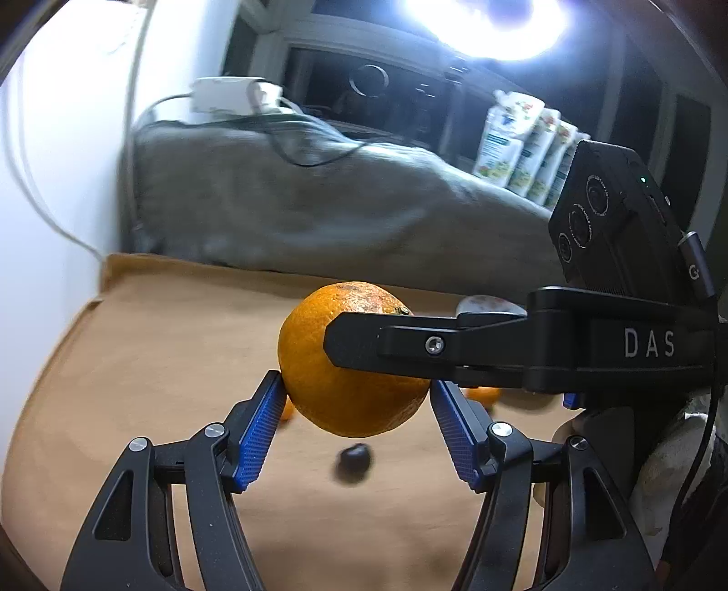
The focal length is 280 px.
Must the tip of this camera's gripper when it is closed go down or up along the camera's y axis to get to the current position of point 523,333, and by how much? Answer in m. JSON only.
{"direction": "up", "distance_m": 0.028}

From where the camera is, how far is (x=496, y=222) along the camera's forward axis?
34.4 centimetres

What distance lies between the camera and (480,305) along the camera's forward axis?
1.301 ft

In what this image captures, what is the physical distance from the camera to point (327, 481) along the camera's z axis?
0.598 feet

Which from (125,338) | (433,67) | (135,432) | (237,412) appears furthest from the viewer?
(433,67)

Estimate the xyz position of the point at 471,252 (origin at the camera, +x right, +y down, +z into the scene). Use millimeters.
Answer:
(157, -70, 366)

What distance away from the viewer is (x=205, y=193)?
0.946 ft

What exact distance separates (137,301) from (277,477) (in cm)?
26.5

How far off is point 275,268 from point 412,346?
304 millimetres

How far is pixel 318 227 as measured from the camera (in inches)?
12.45

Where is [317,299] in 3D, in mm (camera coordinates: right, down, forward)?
(-17, -1, 112)

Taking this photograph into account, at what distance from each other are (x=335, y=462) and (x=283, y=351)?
5.60 inches

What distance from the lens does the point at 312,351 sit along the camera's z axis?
0.100 m

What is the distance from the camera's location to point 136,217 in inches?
11.01

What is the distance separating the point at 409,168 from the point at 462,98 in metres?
0.203

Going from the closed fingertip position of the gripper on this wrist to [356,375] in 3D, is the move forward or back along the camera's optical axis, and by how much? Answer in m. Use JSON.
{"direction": "back", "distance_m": 0.036}

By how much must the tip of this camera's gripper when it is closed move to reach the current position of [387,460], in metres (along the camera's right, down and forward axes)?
(0.025, 0.098, 0.077)

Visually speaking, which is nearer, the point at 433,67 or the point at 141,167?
the point at 141,167

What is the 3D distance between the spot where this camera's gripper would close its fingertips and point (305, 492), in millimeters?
121

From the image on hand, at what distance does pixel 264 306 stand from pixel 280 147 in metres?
0.186

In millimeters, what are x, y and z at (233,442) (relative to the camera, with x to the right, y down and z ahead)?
(-36, 41, 68)

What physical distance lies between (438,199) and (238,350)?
0.285 metres

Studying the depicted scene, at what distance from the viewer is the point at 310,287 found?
0.360m

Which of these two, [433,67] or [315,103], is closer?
[433,67]

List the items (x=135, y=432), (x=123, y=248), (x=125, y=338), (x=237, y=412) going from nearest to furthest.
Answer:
1. (x=237, y=412)
2. (x=135, y=432)
3. (x=125, y=338)
4. (x=123, y=248)

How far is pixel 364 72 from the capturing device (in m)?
0.800

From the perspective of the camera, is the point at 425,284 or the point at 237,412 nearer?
the point at 237,412
